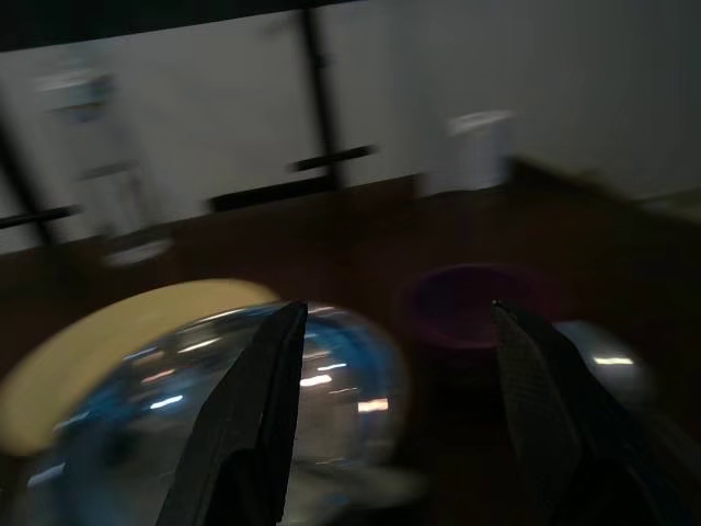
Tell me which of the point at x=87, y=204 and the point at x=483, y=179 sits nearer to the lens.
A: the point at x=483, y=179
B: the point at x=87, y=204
B
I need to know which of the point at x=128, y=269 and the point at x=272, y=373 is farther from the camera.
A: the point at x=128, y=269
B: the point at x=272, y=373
A
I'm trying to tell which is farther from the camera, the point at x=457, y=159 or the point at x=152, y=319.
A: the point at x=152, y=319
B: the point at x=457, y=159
B
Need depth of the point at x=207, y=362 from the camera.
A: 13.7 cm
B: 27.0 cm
B
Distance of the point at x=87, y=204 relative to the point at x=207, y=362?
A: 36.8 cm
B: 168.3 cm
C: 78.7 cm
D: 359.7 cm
A
